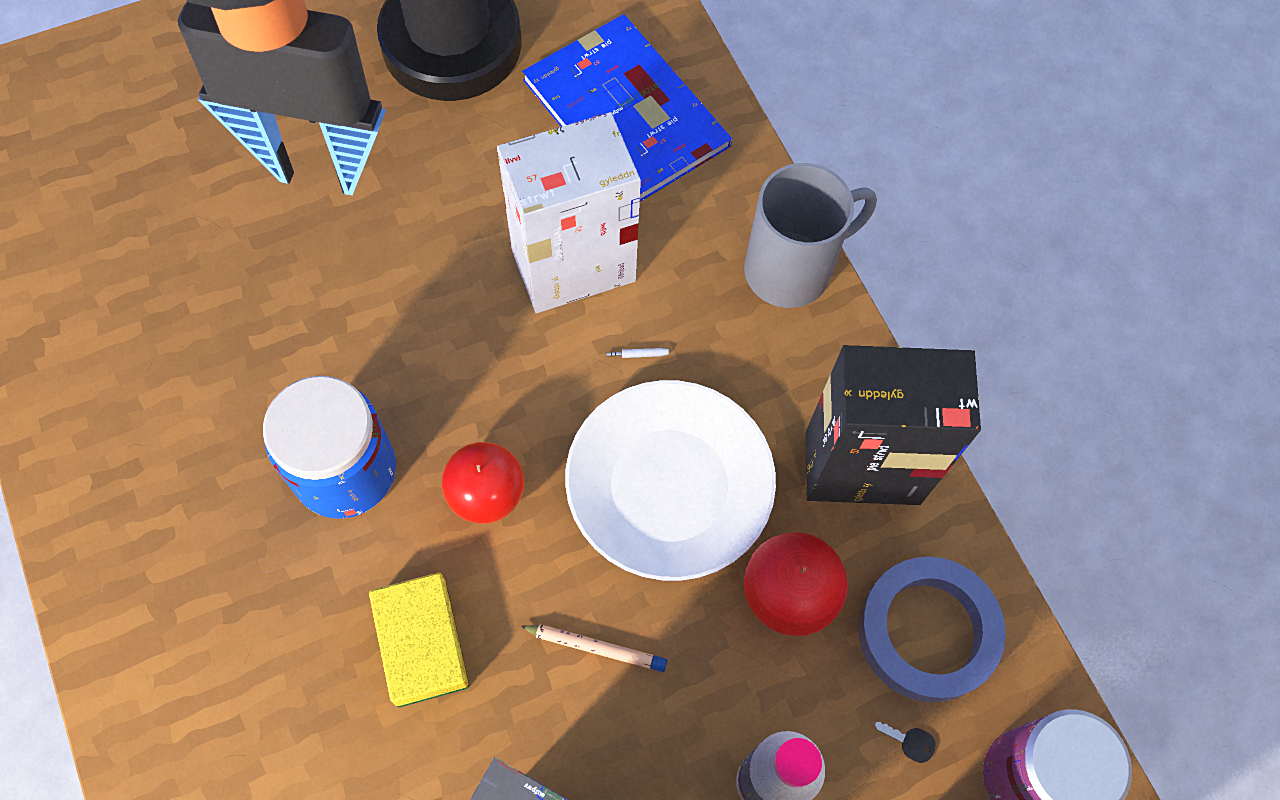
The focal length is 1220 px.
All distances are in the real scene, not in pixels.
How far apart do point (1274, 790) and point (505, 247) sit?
1260 mm

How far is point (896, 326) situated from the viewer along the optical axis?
6.038 ft

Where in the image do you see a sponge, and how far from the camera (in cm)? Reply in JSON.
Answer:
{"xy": [418, 640], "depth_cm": 93.5}

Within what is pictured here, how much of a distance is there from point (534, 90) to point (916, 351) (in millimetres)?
491

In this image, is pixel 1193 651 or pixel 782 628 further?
pixel 1193 651

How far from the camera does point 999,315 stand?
6.076 feet

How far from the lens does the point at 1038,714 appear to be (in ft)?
3.138

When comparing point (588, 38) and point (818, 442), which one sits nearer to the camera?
point (818, 442)

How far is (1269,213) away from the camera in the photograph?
193.3 centimetres

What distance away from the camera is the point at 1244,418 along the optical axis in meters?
1.798

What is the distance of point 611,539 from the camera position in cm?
98.5

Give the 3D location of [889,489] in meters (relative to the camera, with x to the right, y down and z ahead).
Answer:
(0.202, 0.072, 0.982)

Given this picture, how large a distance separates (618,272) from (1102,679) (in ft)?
3.281

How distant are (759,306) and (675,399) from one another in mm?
125

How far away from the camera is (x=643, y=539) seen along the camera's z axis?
99.6 cm

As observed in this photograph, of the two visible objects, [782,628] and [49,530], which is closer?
[782,628]

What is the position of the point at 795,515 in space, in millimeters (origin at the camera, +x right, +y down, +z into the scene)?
(130, 96, 1013)

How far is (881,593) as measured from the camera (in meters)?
0.965
